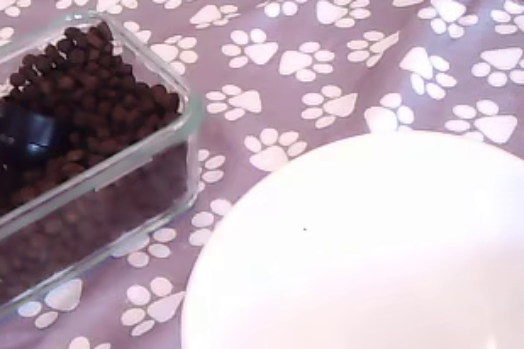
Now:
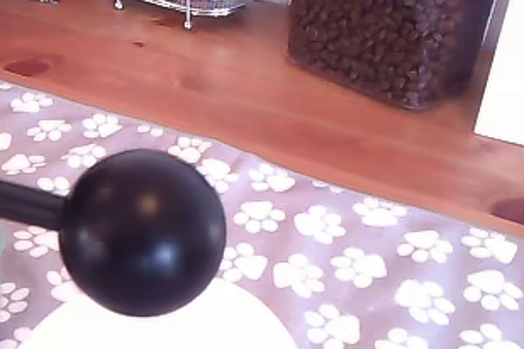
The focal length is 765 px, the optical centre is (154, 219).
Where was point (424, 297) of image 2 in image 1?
out of view
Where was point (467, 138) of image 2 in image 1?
out of view
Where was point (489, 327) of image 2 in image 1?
out of view
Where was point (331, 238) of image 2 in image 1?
out of view
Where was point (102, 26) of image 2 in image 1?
out of view
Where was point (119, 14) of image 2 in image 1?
out of view
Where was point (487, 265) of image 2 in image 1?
out of view
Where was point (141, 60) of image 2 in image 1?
out of view
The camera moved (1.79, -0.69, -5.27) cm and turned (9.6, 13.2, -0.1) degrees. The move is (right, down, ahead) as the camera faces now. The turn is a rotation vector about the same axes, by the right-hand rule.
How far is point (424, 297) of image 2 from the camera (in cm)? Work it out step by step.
Match in image 1: out of view, so can't triangulate
Depth by eye ≈ 44.0 cm
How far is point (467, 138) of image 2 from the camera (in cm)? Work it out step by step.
Match in image 1: out of view, so can't triangulate
Depth by eye ≈ 57.2 cm
